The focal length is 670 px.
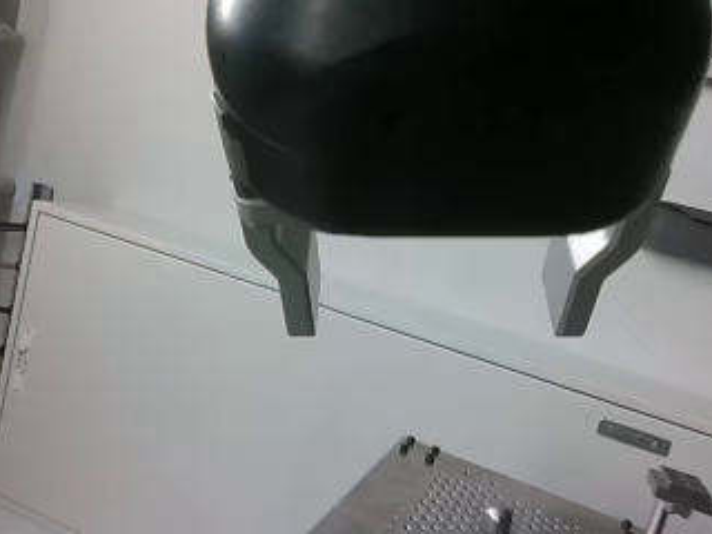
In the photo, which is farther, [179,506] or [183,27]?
[183,27]

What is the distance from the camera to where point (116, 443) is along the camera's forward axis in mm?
1452

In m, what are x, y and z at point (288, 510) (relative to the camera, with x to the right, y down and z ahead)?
(-0.133, 0.478, 1.322)

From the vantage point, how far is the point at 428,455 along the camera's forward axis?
73.7 cm

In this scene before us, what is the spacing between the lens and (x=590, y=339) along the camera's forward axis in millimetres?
1364

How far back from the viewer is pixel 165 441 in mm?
1411

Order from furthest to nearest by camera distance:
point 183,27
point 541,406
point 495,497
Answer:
point 183,27, point 541,406, point 495,497

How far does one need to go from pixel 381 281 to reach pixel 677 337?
0.622 metres

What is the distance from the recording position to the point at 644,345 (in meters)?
1.328

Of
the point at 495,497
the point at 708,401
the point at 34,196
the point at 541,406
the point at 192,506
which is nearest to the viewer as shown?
the point at 495,497

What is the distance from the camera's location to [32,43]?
1801mm

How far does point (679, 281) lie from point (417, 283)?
1.747ft

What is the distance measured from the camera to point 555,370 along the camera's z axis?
1180 millimetres

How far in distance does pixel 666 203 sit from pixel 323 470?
83.1 cm

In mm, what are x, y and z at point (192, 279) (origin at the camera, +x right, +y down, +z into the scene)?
(-329, 25, 1378)

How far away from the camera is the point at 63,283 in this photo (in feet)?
4.877

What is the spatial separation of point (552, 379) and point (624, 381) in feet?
0.605

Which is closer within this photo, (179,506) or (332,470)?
(332,470)

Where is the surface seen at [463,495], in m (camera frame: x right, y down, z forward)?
(0.107, 0.226, 0.660)

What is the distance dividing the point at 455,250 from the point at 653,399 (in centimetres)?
50.6

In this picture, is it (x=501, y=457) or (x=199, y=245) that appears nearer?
(x=501, y=457)

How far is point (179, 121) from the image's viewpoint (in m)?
1.678

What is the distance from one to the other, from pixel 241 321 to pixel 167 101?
656 mm
